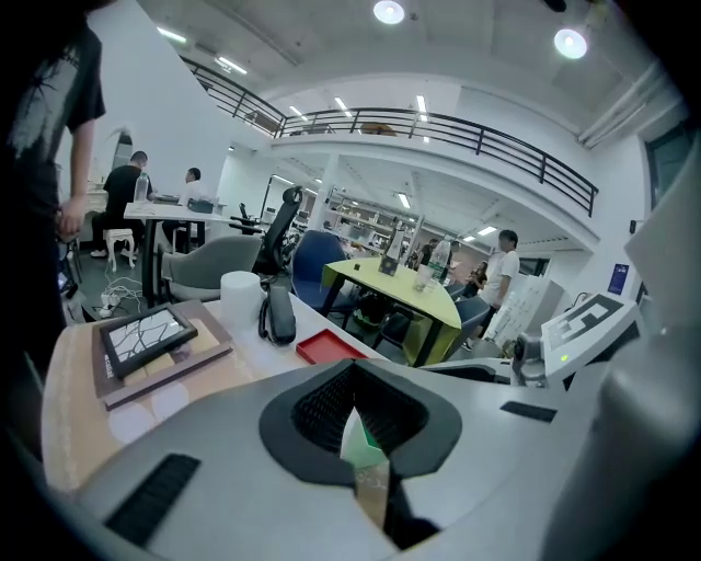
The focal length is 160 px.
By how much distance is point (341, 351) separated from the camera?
1.171 feet

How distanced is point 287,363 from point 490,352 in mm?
3154

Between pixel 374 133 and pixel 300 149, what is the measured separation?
1.739m

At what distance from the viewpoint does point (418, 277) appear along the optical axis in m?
0.768

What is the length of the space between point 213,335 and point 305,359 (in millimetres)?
176

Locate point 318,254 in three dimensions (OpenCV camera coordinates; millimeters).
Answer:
(-250, -185, 1196)

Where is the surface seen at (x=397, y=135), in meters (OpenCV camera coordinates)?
(0.900, -2.894, 2.621)

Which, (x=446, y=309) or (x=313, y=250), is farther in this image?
(x=313, y=250)

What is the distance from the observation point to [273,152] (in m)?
3.583

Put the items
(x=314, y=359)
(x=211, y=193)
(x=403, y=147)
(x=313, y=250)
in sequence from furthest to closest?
(x=403, y=147), (x=211, y=193), (x=313, y=250), (x=314, y=359)

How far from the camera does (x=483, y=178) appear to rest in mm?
1960

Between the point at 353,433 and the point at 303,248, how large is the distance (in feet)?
3.581

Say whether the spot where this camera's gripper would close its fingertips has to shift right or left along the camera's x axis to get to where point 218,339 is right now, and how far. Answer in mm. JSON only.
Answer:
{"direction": "left", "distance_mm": 236}

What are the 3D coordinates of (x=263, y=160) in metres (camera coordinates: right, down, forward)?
(-2.659, -3.586, 3.974)

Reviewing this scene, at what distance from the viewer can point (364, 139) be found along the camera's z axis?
255.2 cm

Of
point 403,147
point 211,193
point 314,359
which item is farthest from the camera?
point 403,147

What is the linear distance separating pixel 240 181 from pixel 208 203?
4183 millimetres

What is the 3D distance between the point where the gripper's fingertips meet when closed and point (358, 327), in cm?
157.3

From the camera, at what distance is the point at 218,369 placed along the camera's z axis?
0.671ft

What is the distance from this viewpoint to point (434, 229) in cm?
441.4

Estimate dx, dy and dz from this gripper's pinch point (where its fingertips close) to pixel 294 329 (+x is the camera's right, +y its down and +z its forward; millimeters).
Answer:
(-128, 50, 214)

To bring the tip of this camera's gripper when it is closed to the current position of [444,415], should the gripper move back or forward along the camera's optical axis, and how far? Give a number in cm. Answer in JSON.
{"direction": "back", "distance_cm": 6.6}

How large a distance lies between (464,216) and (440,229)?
76.6 centimetres

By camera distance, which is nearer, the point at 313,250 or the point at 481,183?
the point at 313,250

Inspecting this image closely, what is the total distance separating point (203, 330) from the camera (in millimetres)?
225

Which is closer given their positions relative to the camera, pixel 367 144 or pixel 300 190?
pixel 300 190

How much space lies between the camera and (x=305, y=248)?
1.132 metres
